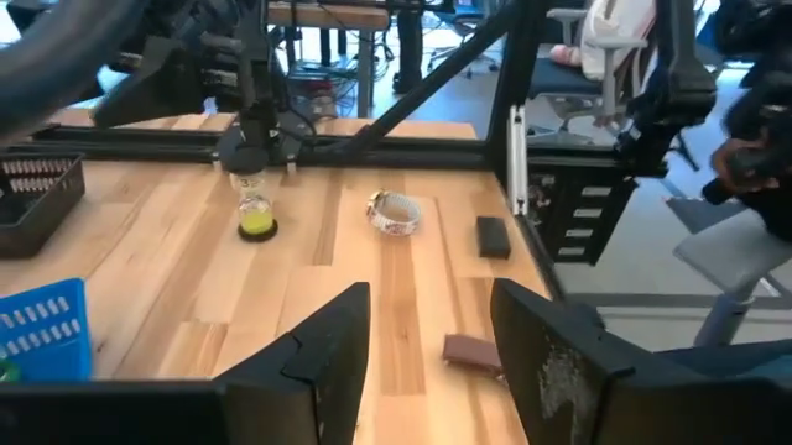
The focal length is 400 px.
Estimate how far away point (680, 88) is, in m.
0.543
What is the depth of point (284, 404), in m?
0.046
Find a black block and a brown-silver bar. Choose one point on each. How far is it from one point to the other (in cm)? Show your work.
Black block: at (493, 235), depth ≈ 47.6 cm
Brown-silver bar: at (472, 352), depth ≈ 33.6 cm
Difference in the image plane ≈ 10.8 cm
Depth difference = 47.6 - 33.6 = 14.0 cm
Distance = √(difference in the image plane² + depth difference²) = √(10.8² + 14.0²) = 17.7 cm
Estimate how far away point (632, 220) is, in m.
2.009
